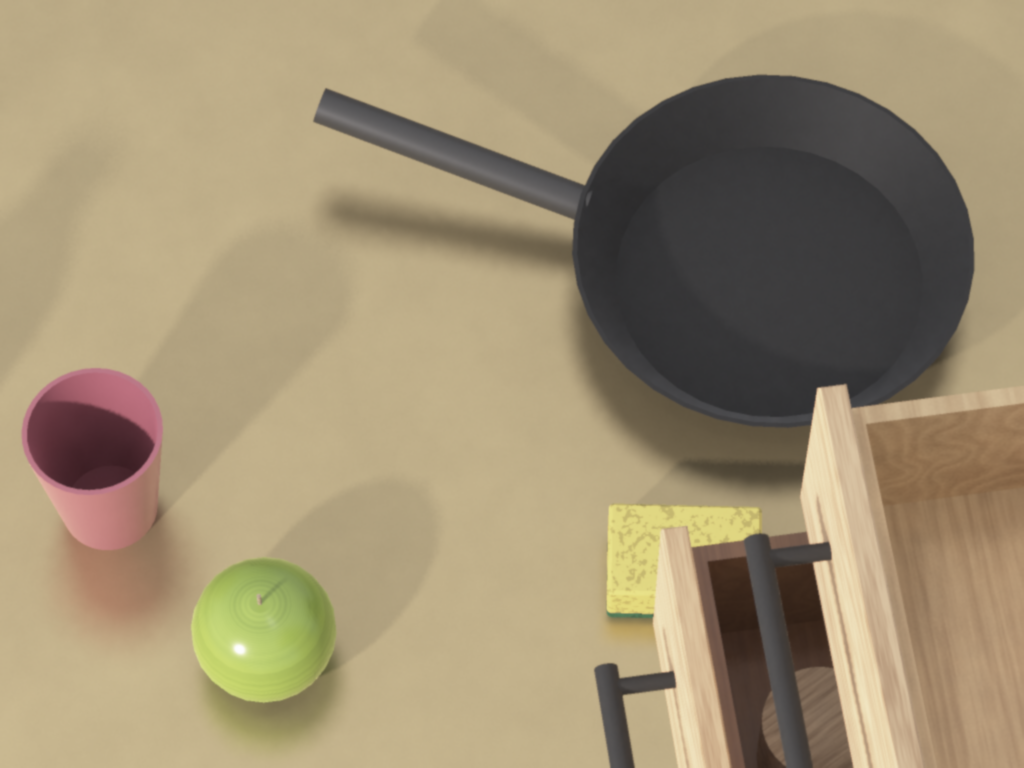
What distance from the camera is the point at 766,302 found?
7.374ft

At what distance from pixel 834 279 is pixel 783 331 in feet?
0.157

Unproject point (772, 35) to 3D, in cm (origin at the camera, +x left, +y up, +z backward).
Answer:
(-16.4, 21.9, -233.7)

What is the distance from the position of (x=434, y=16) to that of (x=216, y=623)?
463mm

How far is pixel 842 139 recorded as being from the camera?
2282mm

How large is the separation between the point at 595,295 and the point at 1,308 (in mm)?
360

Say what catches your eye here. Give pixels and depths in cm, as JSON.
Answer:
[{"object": "cup", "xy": [97, 453], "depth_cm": 218.7}]

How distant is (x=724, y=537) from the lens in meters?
2.143

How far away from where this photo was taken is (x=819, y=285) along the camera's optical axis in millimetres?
2253

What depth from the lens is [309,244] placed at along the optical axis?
2.271 m

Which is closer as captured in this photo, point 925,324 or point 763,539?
point 763,539

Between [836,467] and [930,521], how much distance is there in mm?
121

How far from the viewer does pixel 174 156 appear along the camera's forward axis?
2.299 meters

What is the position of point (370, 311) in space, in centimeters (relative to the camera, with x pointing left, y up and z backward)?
(8.6, 4.4, -225.0)

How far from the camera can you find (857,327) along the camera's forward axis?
88.19 inches

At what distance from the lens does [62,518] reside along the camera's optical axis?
2160mm

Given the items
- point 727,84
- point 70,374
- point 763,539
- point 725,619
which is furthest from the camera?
point 727,84

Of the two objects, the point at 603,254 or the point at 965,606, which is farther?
the point at 603,254
